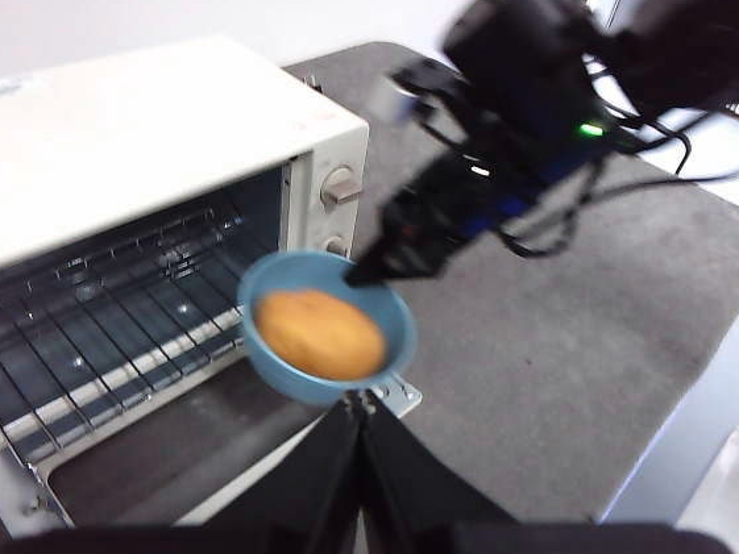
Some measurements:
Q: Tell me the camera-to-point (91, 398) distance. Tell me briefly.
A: It's about 45.4 cm away.
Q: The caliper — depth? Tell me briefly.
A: I can't answer that: there isn't a caliper in the photo.
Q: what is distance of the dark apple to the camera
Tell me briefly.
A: This photo doesn't show any dark apple.
